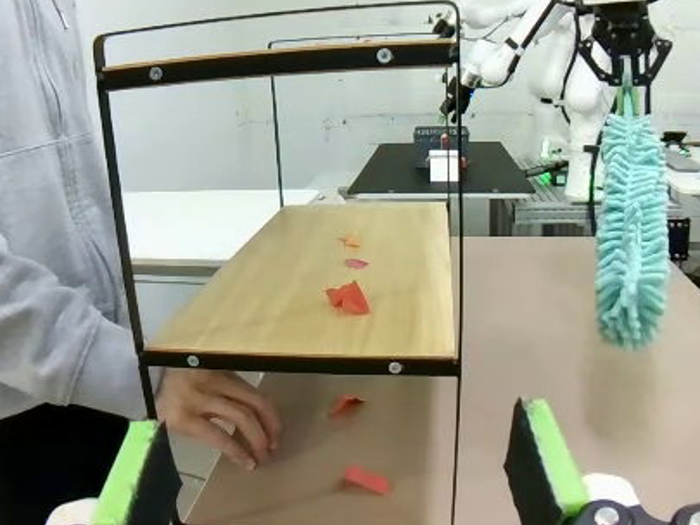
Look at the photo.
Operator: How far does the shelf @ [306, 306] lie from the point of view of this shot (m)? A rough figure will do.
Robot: Approximately 0.44 m.
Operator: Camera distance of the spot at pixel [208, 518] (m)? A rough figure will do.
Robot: 0.45 m or so.
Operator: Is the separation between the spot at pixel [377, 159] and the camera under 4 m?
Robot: Yep
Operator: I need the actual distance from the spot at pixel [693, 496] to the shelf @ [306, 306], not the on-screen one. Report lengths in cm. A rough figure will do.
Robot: Approximately 36 cm.
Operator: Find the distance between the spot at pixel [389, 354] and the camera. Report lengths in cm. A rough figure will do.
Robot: I'd say 37 cm.
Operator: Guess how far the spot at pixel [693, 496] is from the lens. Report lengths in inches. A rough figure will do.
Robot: 17 in or so.
